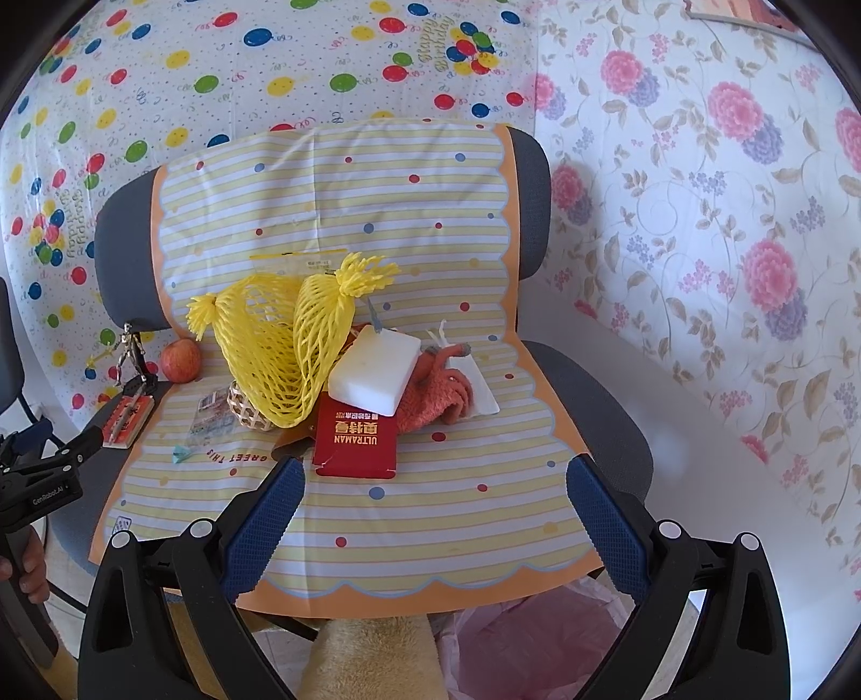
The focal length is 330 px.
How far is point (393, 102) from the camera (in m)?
0.505
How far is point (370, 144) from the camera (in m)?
0.389
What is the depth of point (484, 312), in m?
0.521
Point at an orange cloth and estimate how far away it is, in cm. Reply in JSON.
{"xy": [436, 399], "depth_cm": 34.2}
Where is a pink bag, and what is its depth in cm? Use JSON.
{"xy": [517, 641], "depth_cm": 37.6}
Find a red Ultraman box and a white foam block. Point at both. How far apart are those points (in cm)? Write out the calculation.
Red Ultraman box: pixel (357, 442), depth ≈ 30.7 cm
White foam block: pixel (375, 376), depth ≈ 31.4 cm
Difference in the image plane ≈ 6.6 cm
Depth difference = 31.4 - 30.7 = 0.7 cm
Straight-line distance = √(difference in the image plane² + depth difference²) = √(6.6² + 0.7²) = 6.6 cm
